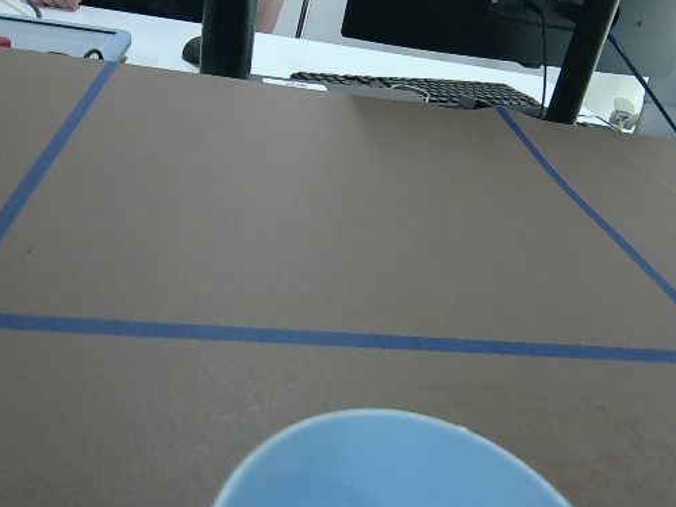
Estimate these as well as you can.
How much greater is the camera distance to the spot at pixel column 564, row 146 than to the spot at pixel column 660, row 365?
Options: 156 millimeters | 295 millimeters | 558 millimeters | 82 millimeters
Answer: 295 millimeters
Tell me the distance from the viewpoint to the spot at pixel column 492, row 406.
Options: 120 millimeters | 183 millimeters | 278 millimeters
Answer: 278 millimeters
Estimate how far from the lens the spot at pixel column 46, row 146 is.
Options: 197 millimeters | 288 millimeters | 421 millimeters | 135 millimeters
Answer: 421 millimeters
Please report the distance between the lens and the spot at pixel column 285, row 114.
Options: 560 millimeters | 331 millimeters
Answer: 560 millimeters
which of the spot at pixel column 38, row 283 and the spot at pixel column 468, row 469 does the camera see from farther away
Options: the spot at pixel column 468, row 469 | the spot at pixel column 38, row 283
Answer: the spot at pixel column 38, row 283
